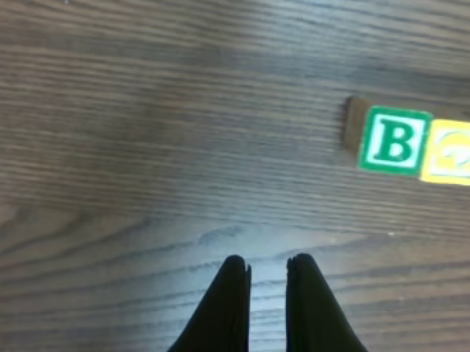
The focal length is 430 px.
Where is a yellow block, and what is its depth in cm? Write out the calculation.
Position in the image: (460, 140)
Edges: (451, 182), (464, 121)
Size in pixels = √((464 − 451)² + (182 − 121)²) = 62 px
True size ≈ 2.9 cm
Distance from the camera = focal length × true size / size in pixels = 430 × 2.9 / 62 = 20.1 cm
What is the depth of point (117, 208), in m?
0.224
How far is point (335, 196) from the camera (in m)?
0.228
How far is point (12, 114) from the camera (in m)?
0.210
